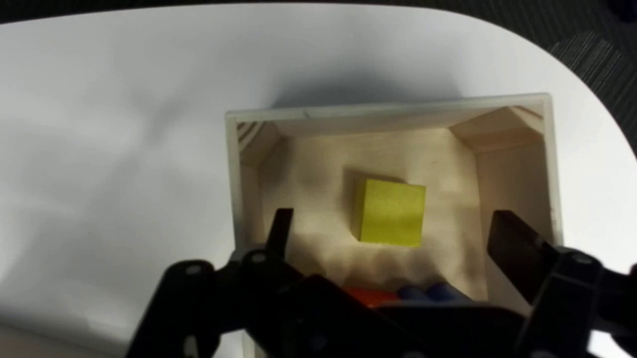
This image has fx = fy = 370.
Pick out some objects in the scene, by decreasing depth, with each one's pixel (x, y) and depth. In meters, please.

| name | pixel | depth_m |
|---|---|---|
| wooden box | [474, 158] | 0.208 |
| blue object | [409, 293] | 0.195 |
| blue object | [443, 292] | 0.193 |
| yellow cube | [385, 212] | 0.175 |

